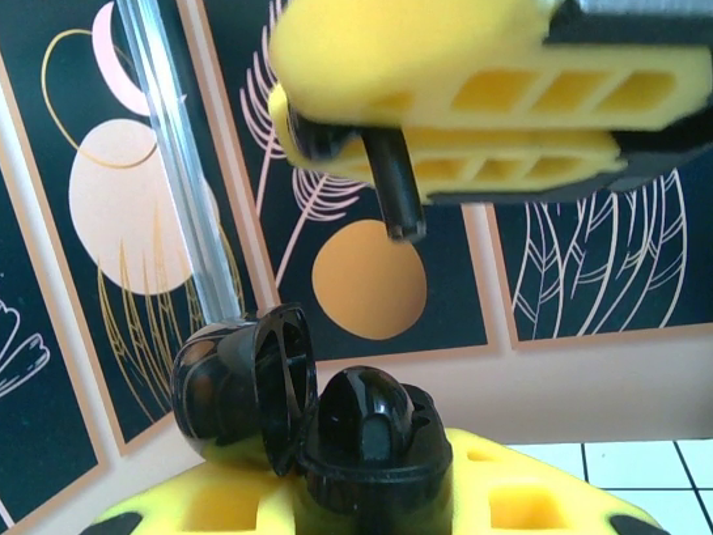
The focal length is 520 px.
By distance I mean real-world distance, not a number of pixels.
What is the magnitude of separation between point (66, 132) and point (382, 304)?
1.549 ft

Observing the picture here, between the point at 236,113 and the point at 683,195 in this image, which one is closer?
the point at 683,195

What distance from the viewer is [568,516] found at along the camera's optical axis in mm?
73

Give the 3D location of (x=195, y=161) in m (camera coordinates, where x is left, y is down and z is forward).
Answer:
(0.250, -0.165, 0.809)

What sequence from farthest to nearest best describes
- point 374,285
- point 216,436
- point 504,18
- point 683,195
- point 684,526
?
point 374,285 > point 683,195 > point 684,526 > point 216,436 > point 504,18

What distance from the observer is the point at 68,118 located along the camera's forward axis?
25.74 inches

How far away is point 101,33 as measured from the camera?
28.44 inches

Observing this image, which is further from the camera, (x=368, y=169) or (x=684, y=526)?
(x=684, y=526)

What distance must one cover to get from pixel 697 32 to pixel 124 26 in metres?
0.86

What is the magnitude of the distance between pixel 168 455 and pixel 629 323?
25.19 inches

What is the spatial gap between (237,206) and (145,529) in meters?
0.77

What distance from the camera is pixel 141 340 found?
70.7 cm

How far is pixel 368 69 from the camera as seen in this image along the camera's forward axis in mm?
69

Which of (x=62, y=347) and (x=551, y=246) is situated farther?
(x=551, y=246)

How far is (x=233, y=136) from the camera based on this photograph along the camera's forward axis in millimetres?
785

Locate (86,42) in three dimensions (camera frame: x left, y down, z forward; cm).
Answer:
(36.3, -30.3, 69.8)

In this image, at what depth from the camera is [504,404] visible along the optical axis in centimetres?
72.6

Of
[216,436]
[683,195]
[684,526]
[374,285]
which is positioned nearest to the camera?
[216,436]

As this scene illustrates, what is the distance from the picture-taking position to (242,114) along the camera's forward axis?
2.531 feet

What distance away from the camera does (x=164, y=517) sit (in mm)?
73

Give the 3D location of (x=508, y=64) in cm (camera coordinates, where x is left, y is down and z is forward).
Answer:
(-2.0, -2.7, 6.7)

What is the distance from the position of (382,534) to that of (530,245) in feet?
2.11
